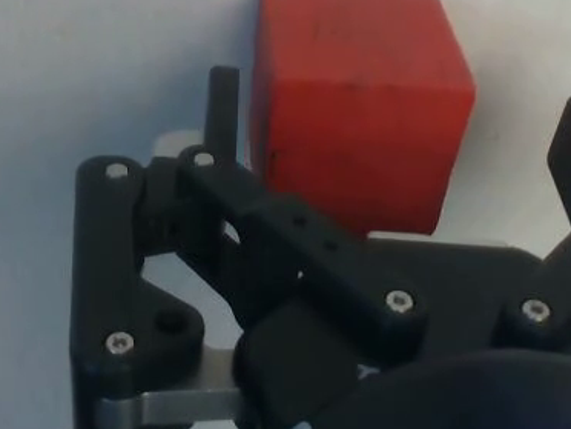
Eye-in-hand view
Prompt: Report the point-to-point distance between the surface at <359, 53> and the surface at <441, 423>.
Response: It comes to 5.2 inches.

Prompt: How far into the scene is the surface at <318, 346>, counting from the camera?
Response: It's 5.5 inches away.

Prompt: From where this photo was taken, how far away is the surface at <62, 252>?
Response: Looks like 12.3 inches.

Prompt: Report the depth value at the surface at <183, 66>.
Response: About 10.6 inches.

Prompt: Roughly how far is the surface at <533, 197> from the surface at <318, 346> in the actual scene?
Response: Just about 7.5 inches.

